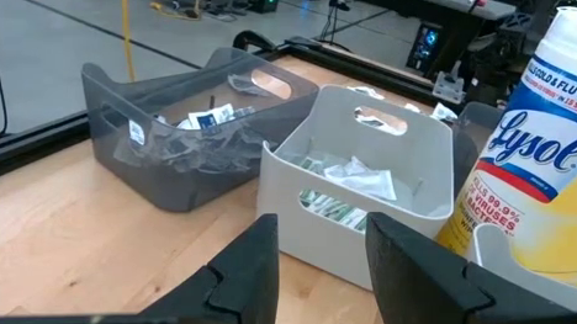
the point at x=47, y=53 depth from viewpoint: 90.6 inches.
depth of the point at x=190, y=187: 12.1 inches.
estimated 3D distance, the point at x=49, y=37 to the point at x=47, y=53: 10.6 inches.
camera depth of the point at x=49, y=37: 98.2 inches.
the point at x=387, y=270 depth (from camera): 3.6 inches.
